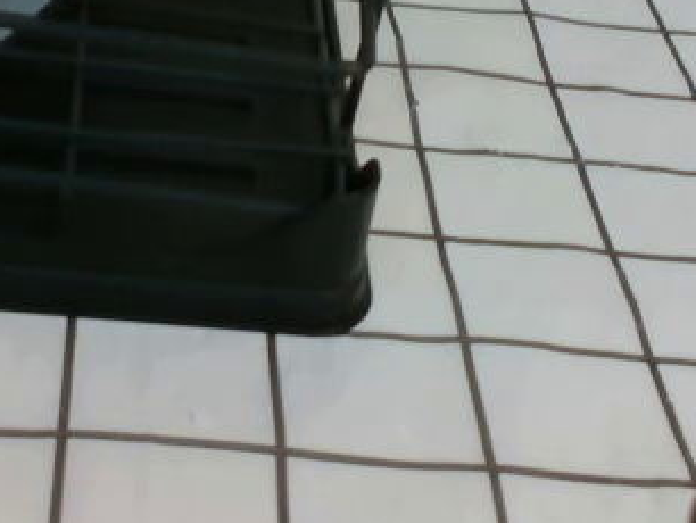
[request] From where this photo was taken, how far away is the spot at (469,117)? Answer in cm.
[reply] roughly 37.2 cm
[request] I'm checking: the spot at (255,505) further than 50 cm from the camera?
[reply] no
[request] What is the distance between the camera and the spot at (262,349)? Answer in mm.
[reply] roughly 288 mm
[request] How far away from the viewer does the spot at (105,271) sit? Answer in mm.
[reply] roughly 282 mm
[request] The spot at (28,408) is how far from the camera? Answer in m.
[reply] roughly 0.263 m
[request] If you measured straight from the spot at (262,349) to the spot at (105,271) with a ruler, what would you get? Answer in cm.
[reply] roughly 3.7 cm
